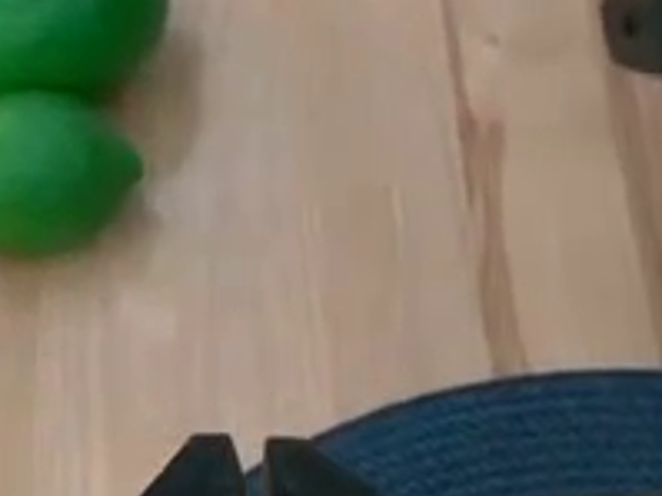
Where along the depth axis is the surface at (477, 331), counting from the camera, in centimetres? Leave out the unit.

33.9

Who's closer to the camera, the surface at (344, 437) or the surface at (650, 11)?

surface at (650, 11)

Estimate the distance from the camera to the surface at (460, 321). Answer in centimetres. Leave out the unit.

34.1

Is the surface at (640, 58) set back farther from the camera than the surface at (367, 254)? Yes or no?

no

Compute the depth of the surface at (390, 148) in camera coordinates. Answer in centimetres. Leave out the unit.

36.9

